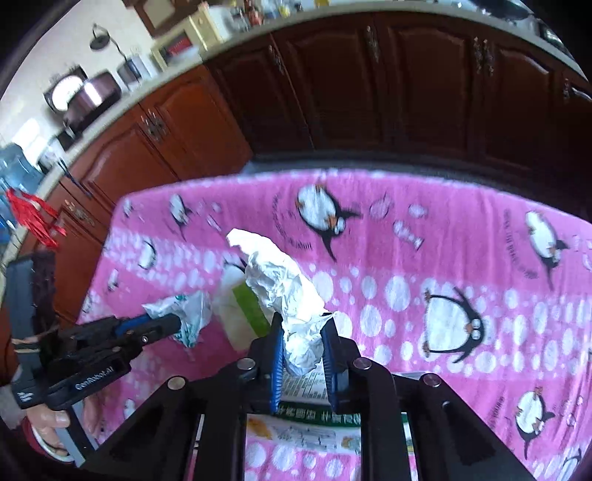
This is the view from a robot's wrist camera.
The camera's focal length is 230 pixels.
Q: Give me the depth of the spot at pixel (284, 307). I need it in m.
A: Looks like 0.115 meters.
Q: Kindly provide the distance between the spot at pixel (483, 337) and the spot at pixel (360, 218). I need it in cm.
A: ~12.9 centimeters
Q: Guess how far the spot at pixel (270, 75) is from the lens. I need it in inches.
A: Somewhere near 29.6 inches.
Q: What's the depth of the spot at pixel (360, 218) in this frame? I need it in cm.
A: Somewhere near 16.1 centimeters.
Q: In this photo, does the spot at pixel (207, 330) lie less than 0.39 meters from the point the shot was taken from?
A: yes
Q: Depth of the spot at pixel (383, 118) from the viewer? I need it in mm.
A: The spot at pixel (383, 118) sits about 786 millimeters away.
